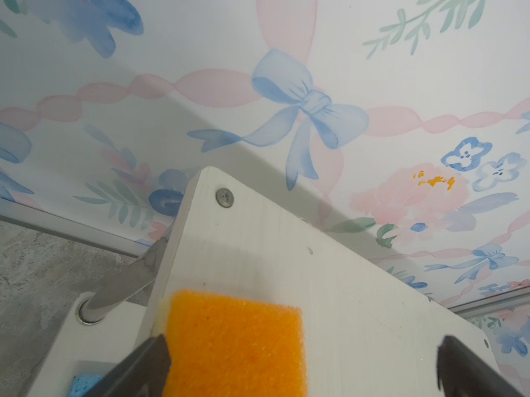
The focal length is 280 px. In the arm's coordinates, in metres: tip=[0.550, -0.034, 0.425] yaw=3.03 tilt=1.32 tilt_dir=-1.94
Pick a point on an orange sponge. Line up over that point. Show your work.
Orange sponge: at (237, 363)
Spot straight below the gripper: (231, 375)
Offset right in the picture: about 0.003 m
Offset up in the picture: about 0.004 m
Picture right, in the arm's axes = (cos(yaw), sin(yaw)) = (cos(3.03), sin(3.03)) = (-0.994, 0.111)
Picture up, in the arm's axes = (-sin(yaw), cos(yaw)) = (-0.111, -0.994)
Move = offset right * picture right + offset up * picture up = 0.003 * (-0.994, 0.111) + 0.004 * (-0.111, -0.994) = (-0.003, -0.004) m
New position = tip + move = (0.550, -0.034) + (-0.003, -0.004) = (0.547, -0.038) m
Length of the move = sqrt((-0.003)^2 + (-0.004)^2) = 0.005 m
Lined up to begin with (within 0.02 m)? 0.005 < 0.02, so yes
